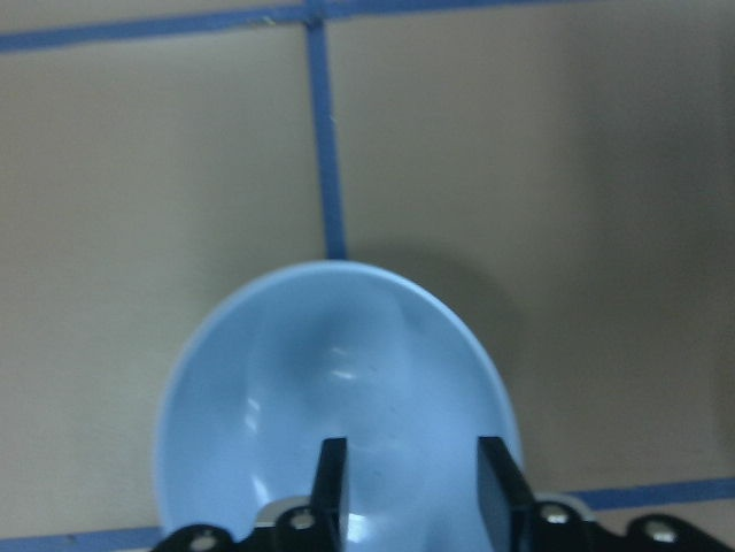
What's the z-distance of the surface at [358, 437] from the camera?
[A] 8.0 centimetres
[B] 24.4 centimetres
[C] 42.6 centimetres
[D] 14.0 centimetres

B

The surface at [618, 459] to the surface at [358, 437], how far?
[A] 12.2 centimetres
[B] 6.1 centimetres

A

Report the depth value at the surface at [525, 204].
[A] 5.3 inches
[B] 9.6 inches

B

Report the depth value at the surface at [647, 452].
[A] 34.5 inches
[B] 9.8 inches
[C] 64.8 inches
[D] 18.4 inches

B

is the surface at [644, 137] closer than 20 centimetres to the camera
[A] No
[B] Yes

A

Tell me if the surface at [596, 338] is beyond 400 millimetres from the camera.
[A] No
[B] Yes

A

